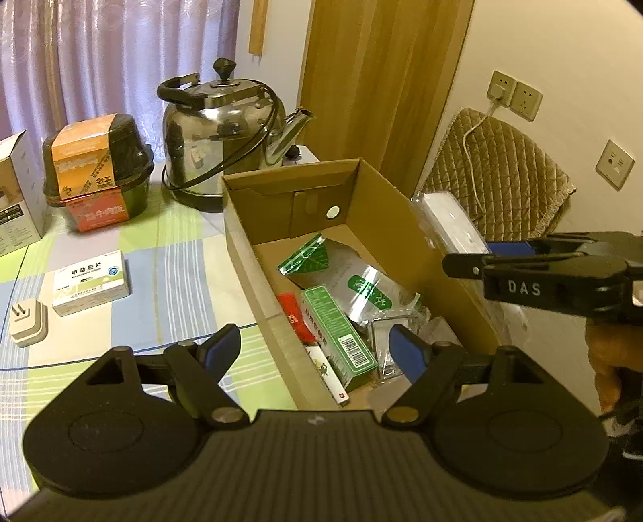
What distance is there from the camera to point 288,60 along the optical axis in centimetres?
64.4

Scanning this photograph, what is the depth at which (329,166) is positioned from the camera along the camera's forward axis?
411 mm

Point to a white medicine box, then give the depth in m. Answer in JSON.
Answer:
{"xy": [91, 283], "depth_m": 0.325}

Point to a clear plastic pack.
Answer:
(385, 333)

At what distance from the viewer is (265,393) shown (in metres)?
0.300

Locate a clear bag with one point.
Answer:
[449,224]

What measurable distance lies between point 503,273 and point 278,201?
1.072 feet

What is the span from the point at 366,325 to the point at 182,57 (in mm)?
1386

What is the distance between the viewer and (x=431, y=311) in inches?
14.77

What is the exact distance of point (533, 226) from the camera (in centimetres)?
58.7

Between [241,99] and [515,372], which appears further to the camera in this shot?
[241,99]

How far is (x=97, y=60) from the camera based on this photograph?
834mm

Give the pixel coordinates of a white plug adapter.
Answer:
(28, 327)

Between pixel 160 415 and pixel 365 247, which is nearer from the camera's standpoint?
pixel 160 415

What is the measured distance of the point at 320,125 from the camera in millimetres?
714

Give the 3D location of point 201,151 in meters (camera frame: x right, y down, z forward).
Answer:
(-0.183, -0.168, 0.434)

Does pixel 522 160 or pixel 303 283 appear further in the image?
pixel 522 160

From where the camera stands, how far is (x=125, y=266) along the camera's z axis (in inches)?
15.19

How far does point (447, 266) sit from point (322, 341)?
0.538 ft

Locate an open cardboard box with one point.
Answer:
[409,200]

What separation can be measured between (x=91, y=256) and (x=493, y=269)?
0.516 m

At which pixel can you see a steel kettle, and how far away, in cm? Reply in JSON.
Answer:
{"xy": [225, 133], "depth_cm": 42.2}

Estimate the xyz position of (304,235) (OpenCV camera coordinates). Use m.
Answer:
(-0.019, -0.034, 0.486)
